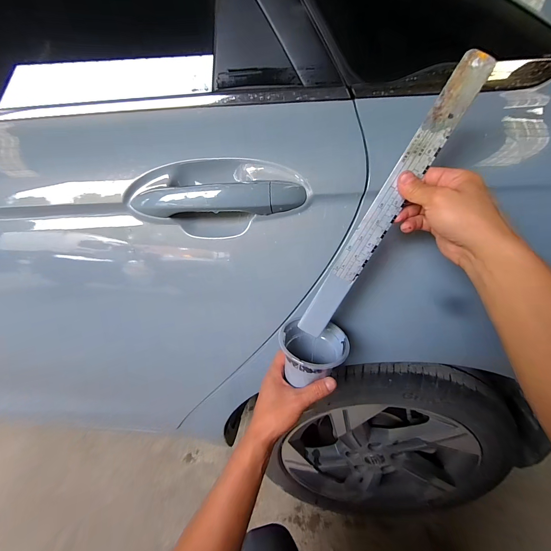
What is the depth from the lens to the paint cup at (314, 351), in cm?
38.6
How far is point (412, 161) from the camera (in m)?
0.32
